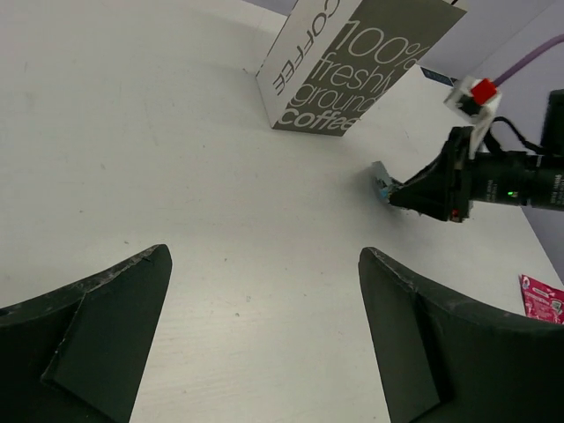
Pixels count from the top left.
[request] depth from camera for the spot at pixel (117, 66)
No need to be exact. Reply in plain English.
[reply] I'd say 398 millimeters.
[request] What's the camera's distance to the spot at pixel (394, 333)? No need to be exact. Reply in plain English.
[reply] About 106 millimeters from the camera.
[request] I want to know how far the spot at pixel (434, 324) is from the spot at pixel (117, 66). No need to be exact. Reply in plain English.
[reply] Roughly 435 millimeters in a straight line.
[request] How far off is the spot at pixel (403, 198) from whoever took this picture? No need to be exact. Reply in plain English.
[reply] Looks like 456 millimeters.
[request] Need the closer of the spot at pixel (434, 324) and the spot at pixel (378, 40) to the camera. Reply in plain English.
[reply] Should be the spot at pixel (434, 324).
